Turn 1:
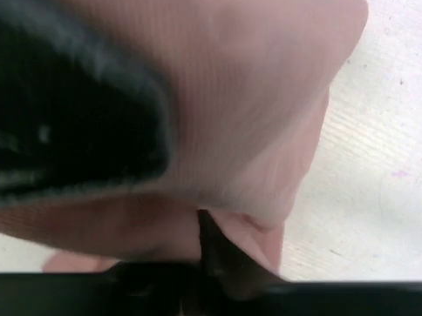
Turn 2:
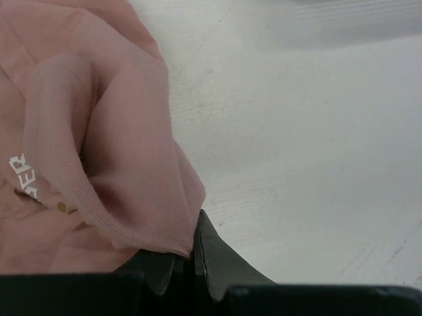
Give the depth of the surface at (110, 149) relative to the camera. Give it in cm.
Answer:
About 15.4cm.
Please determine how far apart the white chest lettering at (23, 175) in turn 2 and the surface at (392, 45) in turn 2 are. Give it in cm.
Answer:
About 38.1cm.
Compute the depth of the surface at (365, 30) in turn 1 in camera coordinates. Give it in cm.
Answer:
About 27.5cm.
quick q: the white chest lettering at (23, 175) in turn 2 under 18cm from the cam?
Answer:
No.
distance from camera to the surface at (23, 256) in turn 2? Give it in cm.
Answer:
About 27.9cm.
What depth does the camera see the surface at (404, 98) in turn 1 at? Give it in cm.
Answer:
About 27.8cm.
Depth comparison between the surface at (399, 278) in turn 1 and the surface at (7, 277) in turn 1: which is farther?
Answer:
The surface at (399, 278) in turn 1.
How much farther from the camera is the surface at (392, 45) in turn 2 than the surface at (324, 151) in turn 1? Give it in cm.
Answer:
9.2cm.
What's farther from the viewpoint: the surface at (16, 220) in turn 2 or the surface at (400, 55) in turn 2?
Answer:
The surface at (400, 55) in turn 2.
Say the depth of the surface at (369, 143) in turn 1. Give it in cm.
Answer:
About 28.3cm.
